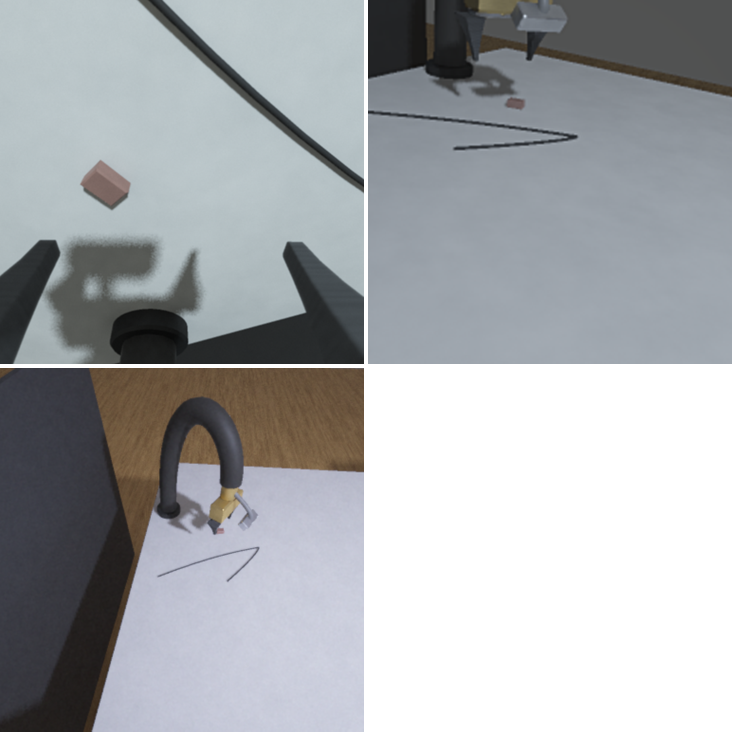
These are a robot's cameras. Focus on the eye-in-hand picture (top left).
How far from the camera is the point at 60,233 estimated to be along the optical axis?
7.82 inches

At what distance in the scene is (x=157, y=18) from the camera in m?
0.119

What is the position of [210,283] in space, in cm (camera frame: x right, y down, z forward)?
(2.9, 10.2, 24.5)

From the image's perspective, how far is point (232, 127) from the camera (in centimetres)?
15.2

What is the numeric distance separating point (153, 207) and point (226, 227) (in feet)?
0.206

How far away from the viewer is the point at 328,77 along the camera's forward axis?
5.39 inches

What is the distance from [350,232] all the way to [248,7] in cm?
19.2

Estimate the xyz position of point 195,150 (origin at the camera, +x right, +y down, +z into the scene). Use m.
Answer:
(0.009, -0.021, 0.160)

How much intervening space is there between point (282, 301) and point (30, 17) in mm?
317

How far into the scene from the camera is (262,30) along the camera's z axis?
0.123 meters

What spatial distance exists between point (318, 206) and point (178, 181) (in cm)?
11.3

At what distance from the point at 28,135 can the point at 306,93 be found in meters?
0.167

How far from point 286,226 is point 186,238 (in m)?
0.083

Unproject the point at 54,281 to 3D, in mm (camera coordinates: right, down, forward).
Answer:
(-124, 96, 235)

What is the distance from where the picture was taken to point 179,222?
7.72 inches

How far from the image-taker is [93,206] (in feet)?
0.602

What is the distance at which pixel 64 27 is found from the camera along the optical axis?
4.70 inches

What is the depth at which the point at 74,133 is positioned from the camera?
5.92 inches
